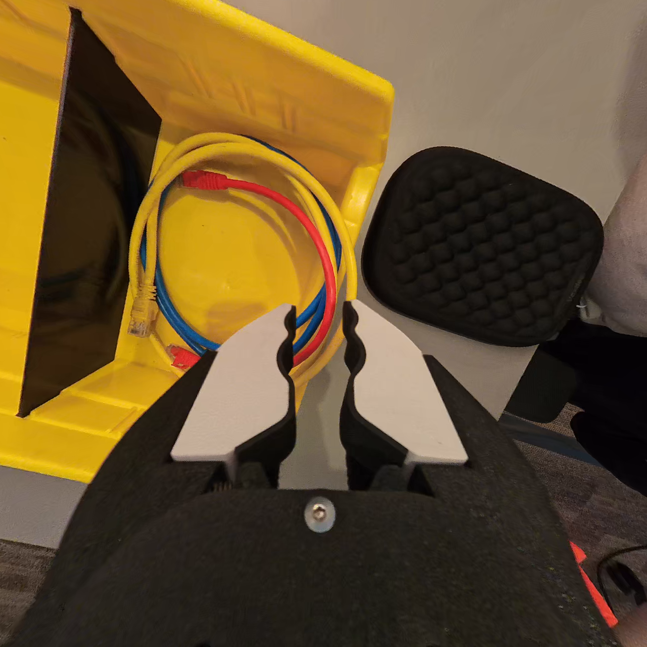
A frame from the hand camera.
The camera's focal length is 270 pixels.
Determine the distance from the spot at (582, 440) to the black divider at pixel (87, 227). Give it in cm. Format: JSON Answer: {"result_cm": 84.7}
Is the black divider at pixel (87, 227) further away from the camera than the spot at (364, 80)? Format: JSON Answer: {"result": true}
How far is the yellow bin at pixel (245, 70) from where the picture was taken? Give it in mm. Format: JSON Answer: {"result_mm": 118}
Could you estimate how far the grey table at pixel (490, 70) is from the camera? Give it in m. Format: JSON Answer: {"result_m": 0.197}
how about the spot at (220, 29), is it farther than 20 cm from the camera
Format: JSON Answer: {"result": false}
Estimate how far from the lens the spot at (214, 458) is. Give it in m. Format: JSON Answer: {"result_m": 0.062}
